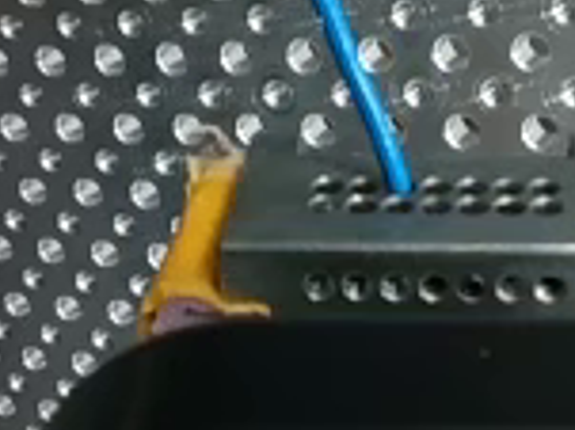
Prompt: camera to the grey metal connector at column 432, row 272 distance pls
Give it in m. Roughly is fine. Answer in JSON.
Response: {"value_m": 0.11}

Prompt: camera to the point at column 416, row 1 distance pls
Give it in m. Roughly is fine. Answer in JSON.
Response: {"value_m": 0.26}

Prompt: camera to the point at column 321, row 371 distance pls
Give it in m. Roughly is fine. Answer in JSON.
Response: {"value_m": 0.09}

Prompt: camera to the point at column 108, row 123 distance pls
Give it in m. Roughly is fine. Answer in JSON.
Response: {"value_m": 0.32}

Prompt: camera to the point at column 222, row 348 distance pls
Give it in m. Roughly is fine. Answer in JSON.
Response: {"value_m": 0.09}

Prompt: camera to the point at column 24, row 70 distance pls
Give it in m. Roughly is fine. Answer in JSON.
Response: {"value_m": 0.32}

